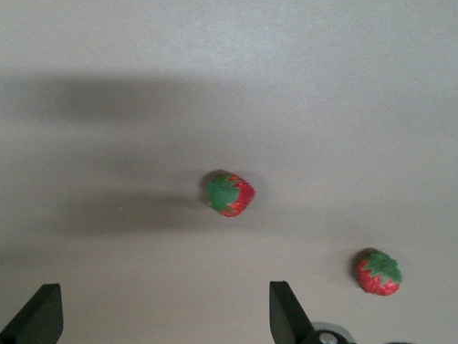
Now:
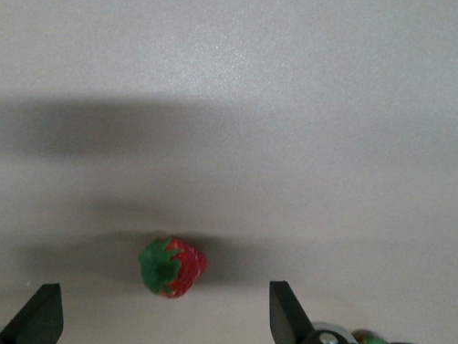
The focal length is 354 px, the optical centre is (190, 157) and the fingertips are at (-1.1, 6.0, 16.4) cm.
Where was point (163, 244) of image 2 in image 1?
[226, 177]
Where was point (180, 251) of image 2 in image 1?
[238, 182]
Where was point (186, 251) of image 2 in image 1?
[243, 182]
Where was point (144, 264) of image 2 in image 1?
[211, 189]
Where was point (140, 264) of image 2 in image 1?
[208, 189]
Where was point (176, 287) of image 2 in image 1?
[234, 208]
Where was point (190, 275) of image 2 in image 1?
[245, 199]
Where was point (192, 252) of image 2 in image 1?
[247, 183]
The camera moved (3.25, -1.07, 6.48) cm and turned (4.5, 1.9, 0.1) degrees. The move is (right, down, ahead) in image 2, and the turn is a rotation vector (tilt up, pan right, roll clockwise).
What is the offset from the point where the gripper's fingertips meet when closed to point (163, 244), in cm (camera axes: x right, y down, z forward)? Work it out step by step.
Match in image 1: (226, 177)
Lens distortion: small
With the camera's turn undone = (226, 177) rotated by (-4.5, -1.9, -0.1) degrees = (214, 205)
Shift in x = 214 - 163 = 51 px
Pixels from centre = 214 - 190 = 24 px
Depth = (focal length * move right - pixels from centre * move ahead) / shift = (354 * 3.25 - 24 * 6.48) / 51 = (1150.5 - 155.52) / 51 = 994.98 / 51 = 19.5 cm
Right of the camera = (x - centre x) * depth / focal length = (163 - 190) * 19.5 / 354 = -1.5 cm
Down from the camera = (y - centre y) * depth / focal length = (244 - 157) * 19.5 / 354 = 4.8 cm
Offset = (right, down, depth) - fingertips = (-1.5, 4.8, 19.5) - (-1.1, 6.0, 16.4) = (-0.4, -1.2, 3.1) cm
Between the fingers? no
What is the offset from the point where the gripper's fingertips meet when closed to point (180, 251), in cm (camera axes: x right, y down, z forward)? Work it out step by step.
Match in image 1: (238, 182)
Lens distortion: small
With the camera's turn undone = (238, 182) rotated by (-4.5, -1.9, -0.1) degrees = (227, 210)
Shift in x = 227 - 180 = 47 px
Pixels from centre = 227 - 190 = 37 px
Depth = (focal length * move right - pixels from centre * move ahead) / shift = (354 * 3.25 - 37 * 6.48) / 47 = (1150.5 - 239.76) / 47 = 910.74 / 47 = 19.4 cm
Right of the camera = (x - centre x) * depth / focal length = (180 - 190) * 19.4 / 354 = -0.5 cm
Down from the camera = (y - centre y) * depth / focal length = (251 - 157) * 19.4 / 354 = 5.2 cm
Offset = (right, down, depth) - fingertips = (-0.5, 5.2, 19.4) - (-1.1, 6.0, 16.4) = (0.6, -0.8, 3.0) cm
Between the fingers? no
